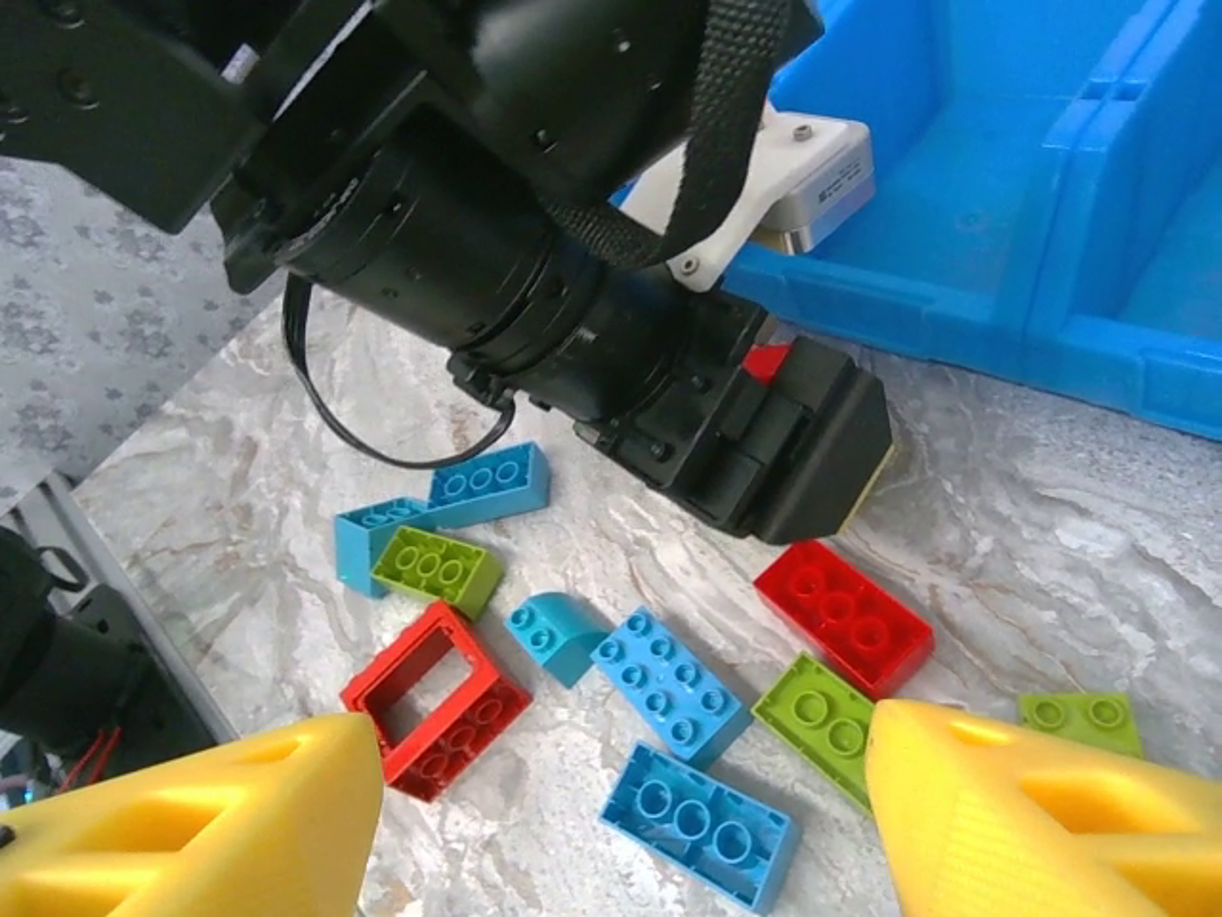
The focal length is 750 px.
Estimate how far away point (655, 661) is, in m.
0.305
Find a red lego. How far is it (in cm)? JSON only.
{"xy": [422, 763], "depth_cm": 31.2}
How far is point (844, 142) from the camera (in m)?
0.228
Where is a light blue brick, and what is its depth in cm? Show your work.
Position in the image: (680, 812)
Opposite edges: (614, 786), (785, 871)
Span in the image = √((785 − 614)² + (871 − 786)²) = 191 px
Physical span ≈ 6.6 cm
Depth = focal length × physical span / span in the image = 750 × 6.6 / 191 = 25.9 cm
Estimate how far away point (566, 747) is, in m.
0.318
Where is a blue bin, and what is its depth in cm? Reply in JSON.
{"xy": [1037, 239], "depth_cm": 27.2}
